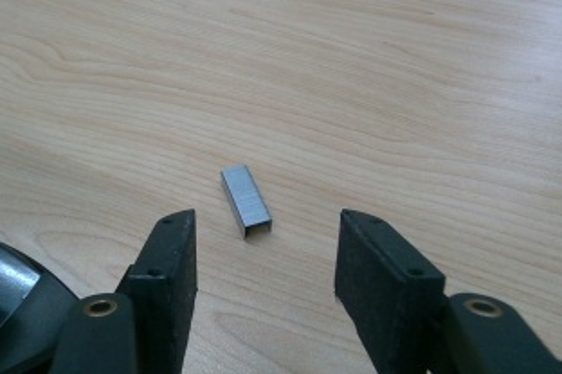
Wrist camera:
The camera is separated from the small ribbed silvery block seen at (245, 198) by 17.4 cm.
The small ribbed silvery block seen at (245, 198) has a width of 1.4 cm.
